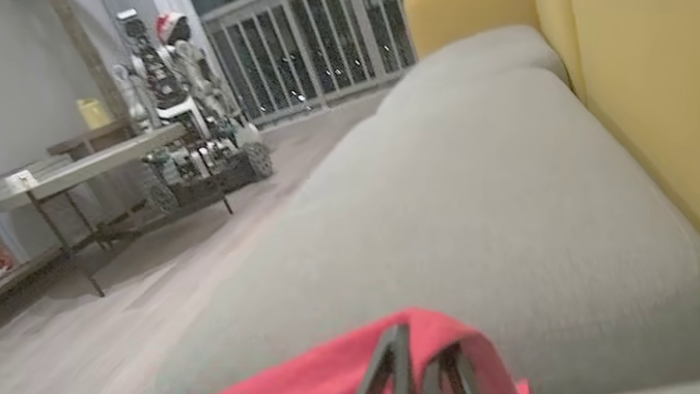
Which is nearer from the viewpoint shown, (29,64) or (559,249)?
(559,249)

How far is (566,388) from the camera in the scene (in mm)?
344

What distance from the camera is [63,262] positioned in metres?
2.983

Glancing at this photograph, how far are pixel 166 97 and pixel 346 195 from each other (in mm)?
2455

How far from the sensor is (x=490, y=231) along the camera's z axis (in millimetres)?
459

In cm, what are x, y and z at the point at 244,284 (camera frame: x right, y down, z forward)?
(-11.9, 10.0, 58.7)

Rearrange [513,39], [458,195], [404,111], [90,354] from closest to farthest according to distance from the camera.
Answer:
[458,195], [404,111], [90,354], [513,39]

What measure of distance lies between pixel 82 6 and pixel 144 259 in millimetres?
2126

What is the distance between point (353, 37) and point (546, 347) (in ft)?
12.481

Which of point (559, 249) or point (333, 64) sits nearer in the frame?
point (559, 249)

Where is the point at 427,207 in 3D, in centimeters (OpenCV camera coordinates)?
(8.5, 1.2, 56.4)

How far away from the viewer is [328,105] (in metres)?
4.213

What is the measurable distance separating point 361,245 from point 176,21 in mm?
3425

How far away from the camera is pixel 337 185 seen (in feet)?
2.632

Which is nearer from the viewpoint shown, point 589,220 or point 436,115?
point 589,220

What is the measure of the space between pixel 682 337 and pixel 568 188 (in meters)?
0.204

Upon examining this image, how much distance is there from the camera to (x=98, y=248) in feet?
9.969

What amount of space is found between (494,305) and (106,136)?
10.212ft

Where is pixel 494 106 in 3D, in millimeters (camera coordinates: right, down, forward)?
(259, -161, 940)

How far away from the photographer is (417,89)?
59.80 inches

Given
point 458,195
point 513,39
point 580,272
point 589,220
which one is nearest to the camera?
point 580,272

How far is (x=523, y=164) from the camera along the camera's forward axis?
60.1 cm

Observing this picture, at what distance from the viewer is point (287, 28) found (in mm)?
4071
